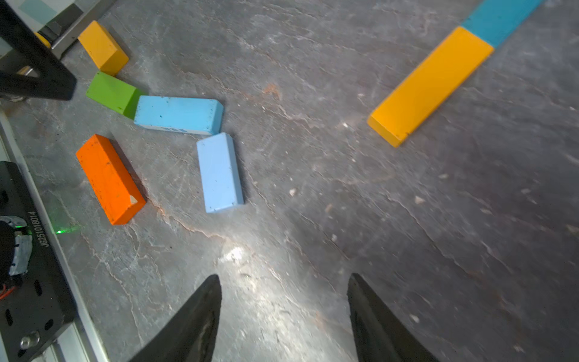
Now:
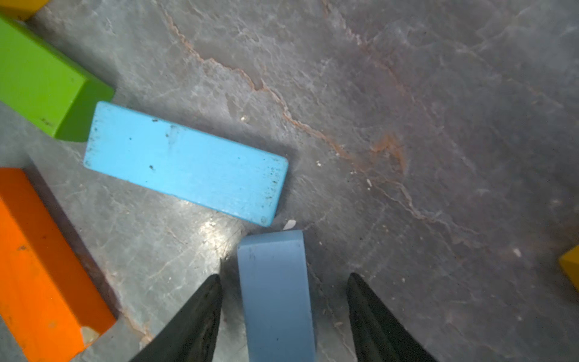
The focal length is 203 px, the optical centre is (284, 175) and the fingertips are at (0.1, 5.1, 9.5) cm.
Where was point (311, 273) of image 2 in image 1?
[238, 157]
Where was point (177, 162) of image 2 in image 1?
[171, 111]
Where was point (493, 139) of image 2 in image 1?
[322, 73]
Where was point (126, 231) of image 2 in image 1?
[151, 157]
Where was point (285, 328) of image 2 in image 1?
[220, 176]
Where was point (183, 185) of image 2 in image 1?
[173, 120]
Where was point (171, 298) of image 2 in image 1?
[172, 186]
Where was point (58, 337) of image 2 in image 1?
[119, 200]
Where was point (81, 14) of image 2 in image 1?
[135, 68]
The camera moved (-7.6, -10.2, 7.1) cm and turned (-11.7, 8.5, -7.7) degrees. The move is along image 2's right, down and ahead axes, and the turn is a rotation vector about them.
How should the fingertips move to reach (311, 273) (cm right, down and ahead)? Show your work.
In image 1: (238, 157)
Lens distortion: small
Corrected for the turn = (238, 157) rotated by (11.7, -8.5, 7.7) degrees = (208, 103)
Parallax in y = 103 - 273 = -170 px
Pixels from centre = 103 - 175 = -72 px
Depth = (focal length * move down - pixels from centre * move ahead) / parallax = (203 * (-10.2) - (-72) * 7.1) / (-170) = (-2070.6 - (-511.2)) / (-170) = -1559.4 / (-170) = 9.2 cm
Right of the camera: about 1.2 cm
Down from the camera: about 4.1 cm
Offset = (right, down, depth) - fingertips = (1.2, 4.1, 9.2) - (0.1, 5.1, 9.5) = (1.1, -1.0, -0.3) cm
Between the fingers? yes
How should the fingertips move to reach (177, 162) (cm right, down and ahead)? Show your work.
In image 1: (171, 111)
Lens distortion: small
Corrected for the turn = (171, 111) rotated by (11.7, -8.5, 7.7) degrees = (127, 31)
Parallax in y = 31 - 162 = -131 px
Pixels from centre = 31 - 175 = -144 px
Depth = (focal length * move down - pixels from centre * move ahead) / parallax = (203 * (-10.2) - (-144) * 7.1) / (-131) = (-2070.6 - (-1022.4)) / (-131) = -1048.2 / (-131) = 8.0 cm
Right of the camera = (x - centre x) * depth / focal length = (177 - 284) * 8.0 / 203 = -4.2 cm
Down from the camera = (y - centre y) * depth / focal length = (162 - 175) * 8.0 / 203 = -0.5 cm
Offset = (right, down, depth) - fingertips = (-4.2, -0.5, 8.0) - (0.1, 5.1, 9.5) = (-4.3, -5.6, -1.5) cm
Between the fingers? no
